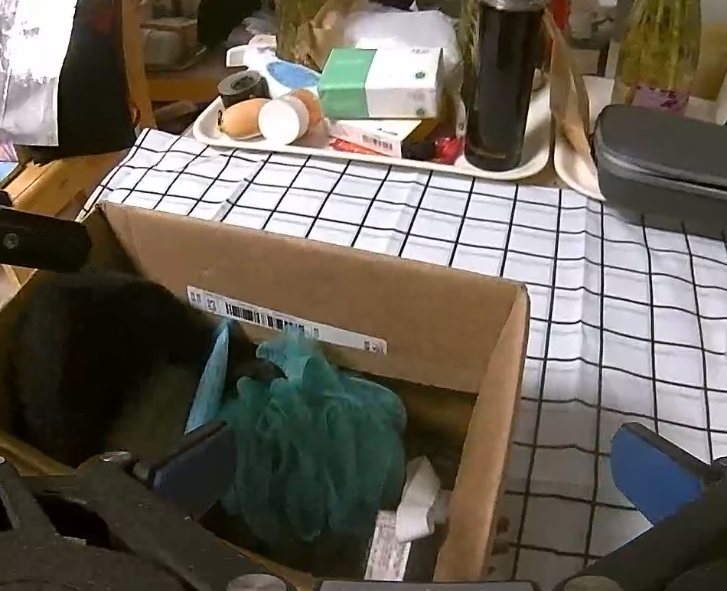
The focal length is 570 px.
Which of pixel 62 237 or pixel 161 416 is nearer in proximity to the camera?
pixel 62 237

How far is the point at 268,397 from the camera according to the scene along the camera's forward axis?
1.001ft

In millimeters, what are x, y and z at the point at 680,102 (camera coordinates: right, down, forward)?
(397, -248, 619)

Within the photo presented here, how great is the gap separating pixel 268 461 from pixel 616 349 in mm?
300

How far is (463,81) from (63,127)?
0.550 meters

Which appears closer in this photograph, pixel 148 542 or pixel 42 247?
pixel 148 542

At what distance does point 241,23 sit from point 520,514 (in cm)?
97.7

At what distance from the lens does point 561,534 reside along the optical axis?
1.084ft

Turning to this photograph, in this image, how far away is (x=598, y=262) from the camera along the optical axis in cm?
50.3

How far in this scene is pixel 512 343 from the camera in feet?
0.818

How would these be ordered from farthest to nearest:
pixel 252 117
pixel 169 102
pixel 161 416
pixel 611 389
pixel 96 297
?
pixel 169 102 > pixel 252 117 > pixel 611 389 > pixel 161 416 > pixel 96 297

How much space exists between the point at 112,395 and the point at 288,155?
0.418 meters

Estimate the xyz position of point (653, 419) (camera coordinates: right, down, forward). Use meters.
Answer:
(0.215, 0.094, 0.385)

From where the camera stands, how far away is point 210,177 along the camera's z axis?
2.061 ft

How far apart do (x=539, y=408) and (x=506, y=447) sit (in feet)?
0.717

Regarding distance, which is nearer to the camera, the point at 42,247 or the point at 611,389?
the point at 42,247

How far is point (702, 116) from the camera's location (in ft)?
2.210

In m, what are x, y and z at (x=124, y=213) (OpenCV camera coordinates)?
(-0.146, -0.048, 0.326)

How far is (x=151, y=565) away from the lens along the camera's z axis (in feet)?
0.196

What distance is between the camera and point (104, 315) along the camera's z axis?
0.293 metres

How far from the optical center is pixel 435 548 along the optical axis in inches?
9.97

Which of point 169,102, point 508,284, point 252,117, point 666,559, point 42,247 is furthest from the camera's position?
point 169,102

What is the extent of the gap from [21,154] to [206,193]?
0.375 meters
